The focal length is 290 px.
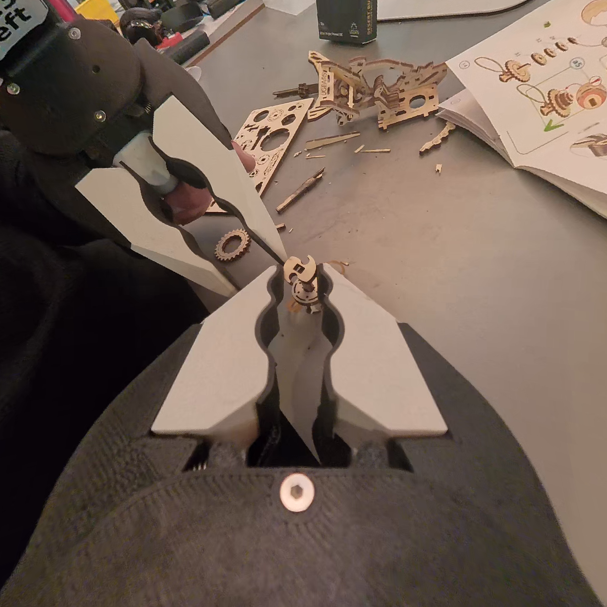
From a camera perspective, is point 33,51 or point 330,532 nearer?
point 330,532

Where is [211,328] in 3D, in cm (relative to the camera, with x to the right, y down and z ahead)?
(-3.0, 0.7, 9.2)

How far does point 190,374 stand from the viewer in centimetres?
7.6

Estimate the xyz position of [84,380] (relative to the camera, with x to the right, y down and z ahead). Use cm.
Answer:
(-13.8, 4.8, 18.1)

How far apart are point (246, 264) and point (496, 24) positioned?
1.070ft

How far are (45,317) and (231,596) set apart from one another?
202 millimetres

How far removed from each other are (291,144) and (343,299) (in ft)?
0.827

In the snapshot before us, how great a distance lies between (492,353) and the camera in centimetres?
13.8

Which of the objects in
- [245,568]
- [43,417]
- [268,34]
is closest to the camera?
[245,568]

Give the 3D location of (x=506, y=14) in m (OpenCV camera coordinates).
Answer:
(0.192, -0.275, 0.264)

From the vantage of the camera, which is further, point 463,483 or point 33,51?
point 33,51

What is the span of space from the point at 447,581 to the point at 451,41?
40.1 centimetres

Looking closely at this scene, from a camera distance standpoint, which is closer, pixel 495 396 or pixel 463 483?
pixel 463 483

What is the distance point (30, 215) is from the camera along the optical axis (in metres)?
0.223

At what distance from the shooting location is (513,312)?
14.3 centimetres

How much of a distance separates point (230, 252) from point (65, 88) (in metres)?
0.133

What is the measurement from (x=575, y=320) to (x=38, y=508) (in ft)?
0.896

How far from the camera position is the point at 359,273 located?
0.614 ft

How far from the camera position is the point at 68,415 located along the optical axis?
165 mm

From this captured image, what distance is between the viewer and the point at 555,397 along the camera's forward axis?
122 millimetres

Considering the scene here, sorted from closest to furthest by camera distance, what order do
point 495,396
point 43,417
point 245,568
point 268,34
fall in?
1. point 245,568
2. point 495,396
3. point 43,417
4. point 268,34

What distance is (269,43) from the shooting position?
0.476m

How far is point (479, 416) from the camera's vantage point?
0.223 feet
